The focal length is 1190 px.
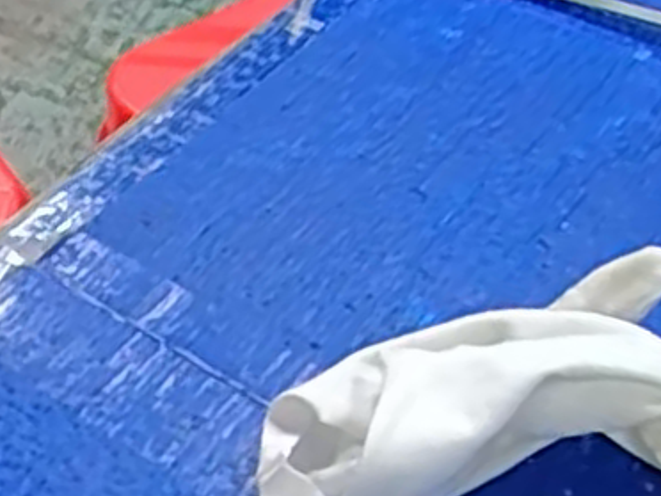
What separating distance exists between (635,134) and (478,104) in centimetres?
5.6

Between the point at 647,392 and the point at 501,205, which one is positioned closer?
the point at 647,392

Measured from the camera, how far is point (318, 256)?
0.38 metres

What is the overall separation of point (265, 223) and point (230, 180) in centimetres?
2.5

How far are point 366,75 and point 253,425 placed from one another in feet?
0.54

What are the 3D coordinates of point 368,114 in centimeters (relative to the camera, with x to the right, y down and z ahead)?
(1.4, -4.8, 43.0)

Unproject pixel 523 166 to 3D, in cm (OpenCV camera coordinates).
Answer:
(6.6, -2.8, 40.7)

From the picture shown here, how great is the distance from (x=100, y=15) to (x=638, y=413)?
177.0cm

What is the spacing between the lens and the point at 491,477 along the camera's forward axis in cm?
31.6

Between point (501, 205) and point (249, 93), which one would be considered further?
point (249, 93)

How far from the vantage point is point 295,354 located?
0.35 meters

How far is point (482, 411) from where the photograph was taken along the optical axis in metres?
0.28

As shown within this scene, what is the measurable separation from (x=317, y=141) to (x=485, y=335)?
13.5 cm

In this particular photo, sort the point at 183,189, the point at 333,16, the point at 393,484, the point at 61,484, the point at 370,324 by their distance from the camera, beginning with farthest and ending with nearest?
the point at 333,16
the point at 183,189
the point at 370,324
the point at 61,484
the point at 393,484

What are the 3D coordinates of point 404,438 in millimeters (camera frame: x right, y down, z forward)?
(18, 46, 285)

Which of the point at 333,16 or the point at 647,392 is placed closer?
the point at 647,392

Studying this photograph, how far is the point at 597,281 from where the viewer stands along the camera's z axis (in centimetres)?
34.1

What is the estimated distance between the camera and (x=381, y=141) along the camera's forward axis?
16.54 inches

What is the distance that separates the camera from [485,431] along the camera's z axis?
282 mm

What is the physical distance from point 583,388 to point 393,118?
16.3 centimetres

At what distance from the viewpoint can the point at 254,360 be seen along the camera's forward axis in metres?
0.35

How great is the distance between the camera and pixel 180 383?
1.131 ft

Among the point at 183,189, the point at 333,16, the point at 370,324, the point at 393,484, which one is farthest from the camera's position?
the point at 333,16
